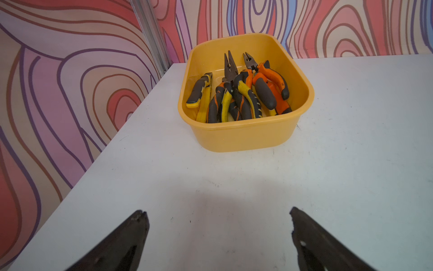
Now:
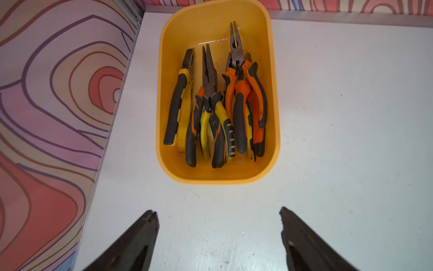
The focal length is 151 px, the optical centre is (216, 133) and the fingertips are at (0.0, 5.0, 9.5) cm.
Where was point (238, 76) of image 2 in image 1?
[254, 71]
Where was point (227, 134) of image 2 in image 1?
[252, 99]
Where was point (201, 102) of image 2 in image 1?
[222, 89]
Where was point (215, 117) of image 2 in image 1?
[237, 96]
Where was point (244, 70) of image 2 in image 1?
[260, 67]
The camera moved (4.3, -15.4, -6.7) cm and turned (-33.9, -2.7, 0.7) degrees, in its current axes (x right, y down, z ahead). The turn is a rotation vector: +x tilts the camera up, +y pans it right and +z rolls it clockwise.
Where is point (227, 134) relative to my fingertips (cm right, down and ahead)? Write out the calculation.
Match in image 1: (252, 99)
Lens distortion: small
Without the rotation = (252, 99) rotated by (33.9, 2.7, -0.7) degrees = (276, -29)
Parallax in y = -29 - 134 = -163 px
Pixels from centre = -29 - 133 = -162 px
Depth = (focal length · move down - pixels from centre · move ahead) / parallax = (151 · (-15.4) - (-162) · (-6.7)) / (-163) = (-2325.4 - 1085.4) / (-163) = -3410.8 / (-163) = 20.9 cm
Right of the camera = (x - centre x) · depth / focal length = (227 - 216) · 20.9 / 151 = 1.5 cm
Down from the camera = (y - centre y) · depth / focal length = (134 - 133) · 20.9 / 151 = 0.1 cm
Offset = (right, down, depth) - fingertips = (1.5, 0.1, 20.9) - (0.0, 5.0, 9.5) = (1.5, -4.9, 11.4) cm
Would closing now pinch that exact spot? no
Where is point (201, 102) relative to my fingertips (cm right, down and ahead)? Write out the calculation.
Match in image 1: (222, 89)
Lens distortion: small
Without the rotation = (222, 89) rotated by (33.9, 2.7, -0.7) degrees = (233, -49)
Parallax in y = -49 - 102 = -151 px
Pixels from centre = -49 - 133 = -182 px
Depth = (focal length · move down - pixels from centre · move ahead) / parallax = (151 · (-15.4) - (-182) · (-6.7)) / (-151) = (-2325.4 - 1219.4) / (-151) = -3544.8 / (-151) = 23.5 cm
Right of the camera ≈ -2.3 cm
Down from the camera ≈ -4.4 cm
Offset = (right, down, depth) - fingertips = (-2.3, -4.4, 23.5) - (0.0, 5.0, 9.5) = (-2.3, -9.4, 14.0) cm
Would closing now pinch that exact spot? no
